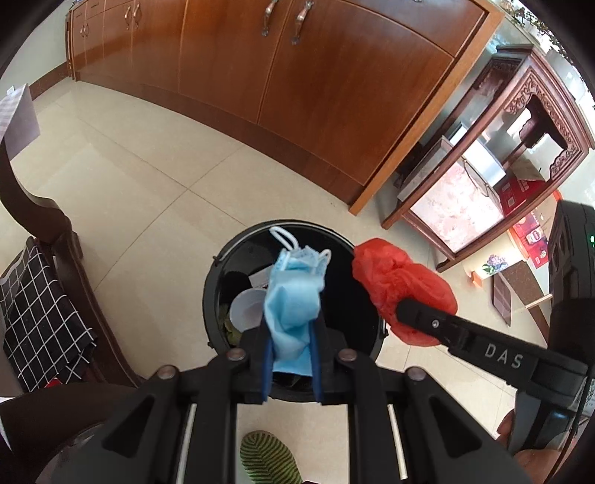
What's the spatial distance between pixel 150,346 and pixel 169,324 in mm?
67mm
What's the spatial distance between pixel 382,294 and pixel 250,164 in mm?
649mm
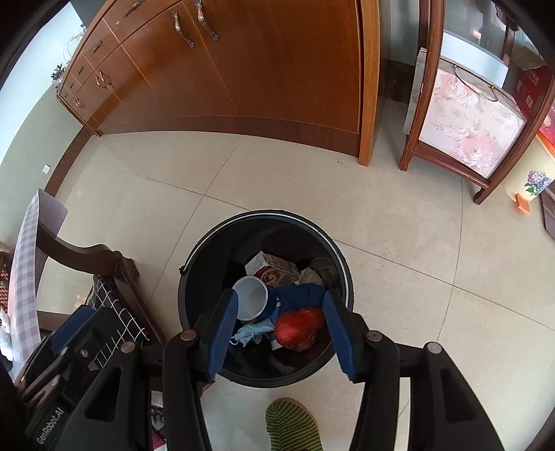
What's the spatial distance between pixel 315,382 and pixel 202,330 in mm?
453mm
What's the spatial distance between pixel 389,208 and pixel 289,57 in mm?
450mm
